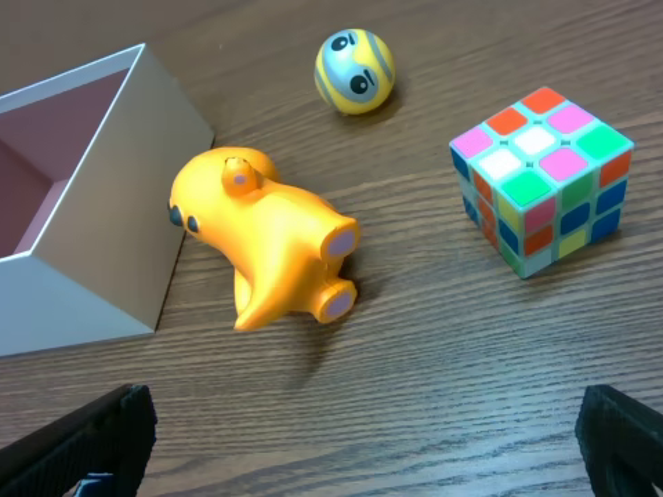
real distance the spot at pixel 42,170 to the spot at pixel 631,247 ... 49 centimeters
further back: the spot at pixel 631,247 or the spot at pixel 615,441 ... the spot at pixel 631,247
est. distance the spot at pixel 612,174 to the spot at pixel 416,373 ... 12 centimeters
more distant of the spot at pixel 125,279 / the spot at pixel 416,373 ... the spot at pixel 125,279
distance from camera to the spot at pixel 612,174 ... 18 centimeters
the spot at pixel 297,57 range from camera ... 43 centimeters
depth at the spot at pixel 42,170 ... 44 centimeters
Euclidean distance the spot at pixel 297,57 to the spot at pixel 125,279 ... 27 centimeters
